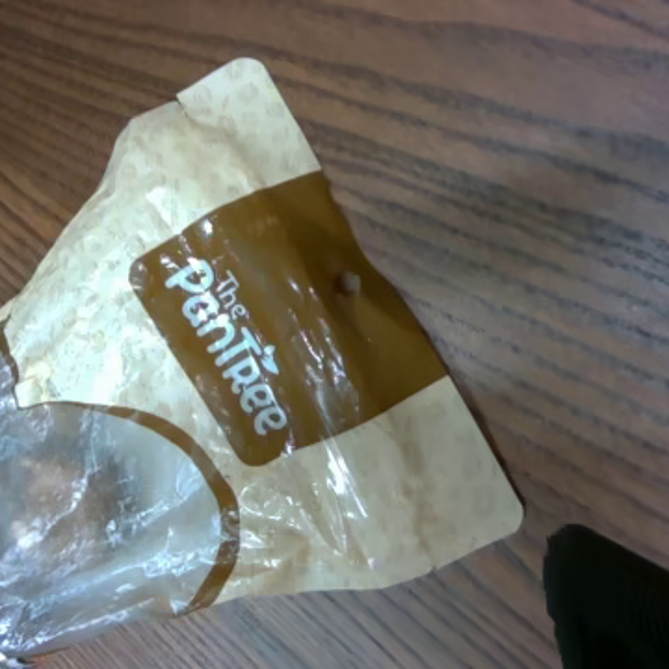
Left or right: which way must the jaws travel to line up with the snack bag at (186,443)?
A: right
B: left

B

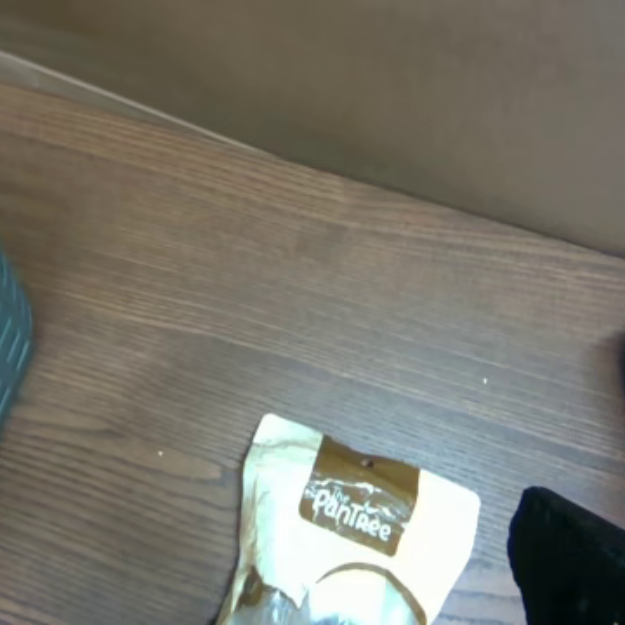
Left or right: which way must the jaws travel to line up with the packet at (358,523)?
A: left
B: right

B

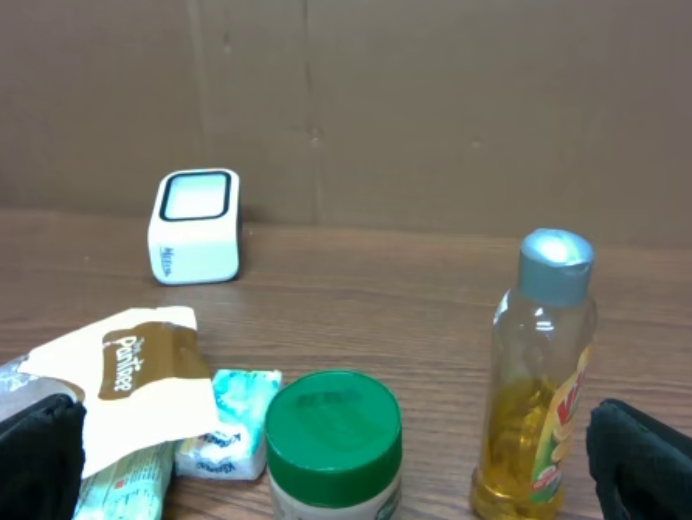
Left or right: which way must the jaws travel to line up with the white barcode scanner at (194,225)?
A: right
B: left

B

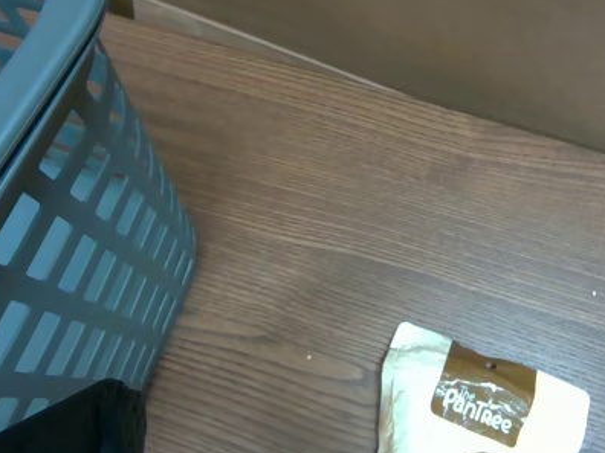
Left or right: which way must the jaws travel to line up with the packet at (482,421)?
A: right
B: left

A

